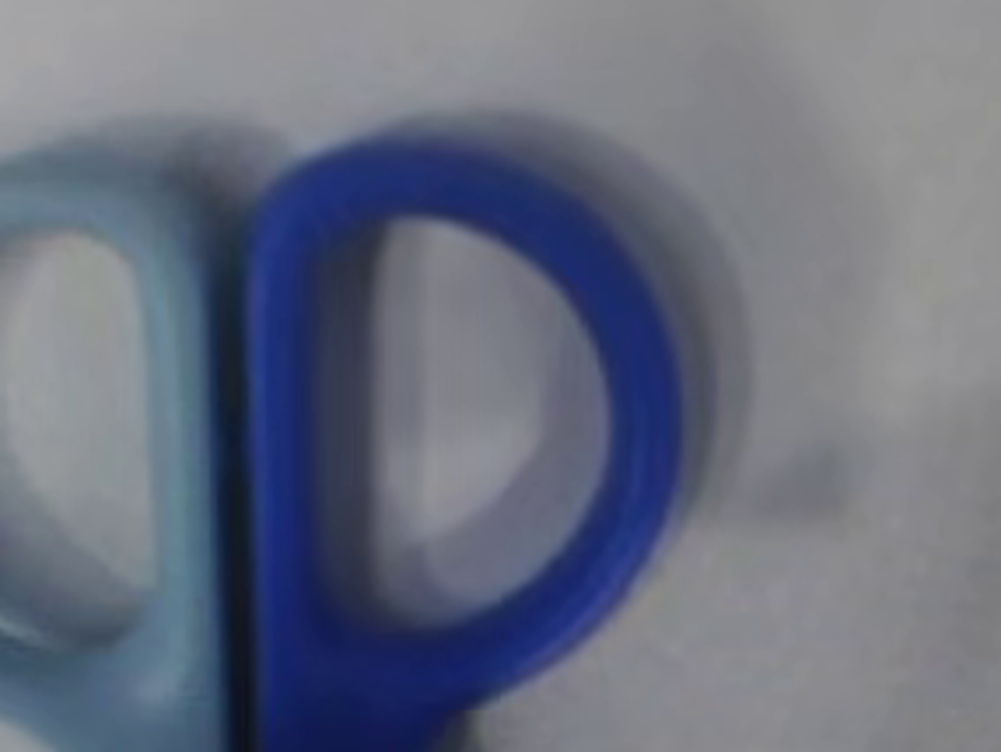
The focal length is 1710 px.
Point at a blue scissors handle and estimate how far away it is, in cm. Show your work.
Location: (358, 697)
Endpoints: (253, 570), (635, 570)
Size in pixels = 635 - 253 = 382 px
Actual size ≈ 2.3 cm
Distance from the camera = focal length * actual size / size in pixels = 1710 * 2.3 / 382 = 10.3 cm
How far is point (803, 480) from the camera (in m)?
0.105
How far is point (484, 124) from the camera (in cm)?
9.9
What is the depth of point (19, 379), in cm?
10.6
